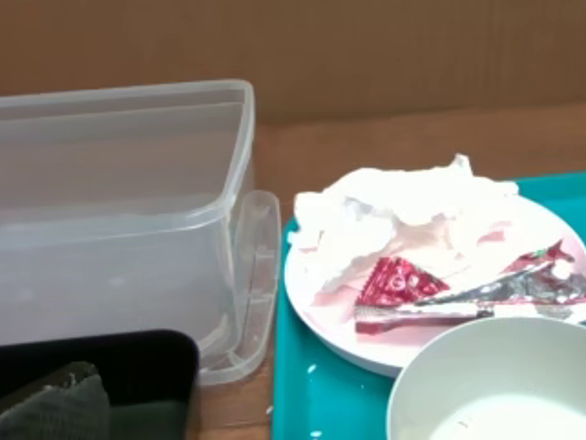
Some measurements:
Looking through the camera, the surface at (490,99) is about 596 millimetres away.
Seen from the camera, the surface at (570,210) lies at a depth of 415 millimetres.
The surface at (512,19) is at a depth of 550 millimetres.
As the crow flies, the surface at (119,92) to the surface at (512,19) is 370 millimetres.
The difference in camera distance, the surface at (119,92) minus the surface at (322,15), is -129 millimetres.
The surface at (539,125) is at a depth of 550 millimetres.
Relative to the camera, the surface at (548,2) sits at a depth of 539 millimetres.
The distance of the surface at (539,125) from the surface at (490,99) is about 67 millimetres.
